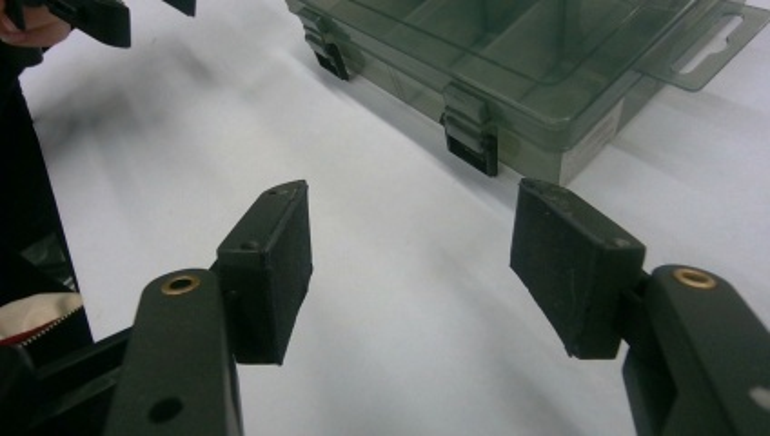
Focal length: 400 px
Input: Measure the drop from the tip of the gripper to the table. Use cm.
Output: I'd estimate 5.4cm.
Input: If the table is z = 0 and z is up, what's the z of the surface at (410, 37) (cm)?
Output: Its height is 4.4cm.
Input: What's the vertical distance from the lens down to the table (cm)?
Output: It's 15.2cm up.
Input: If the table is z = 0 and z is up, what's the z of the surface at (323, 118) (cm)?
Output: Its height is 0.0cm.
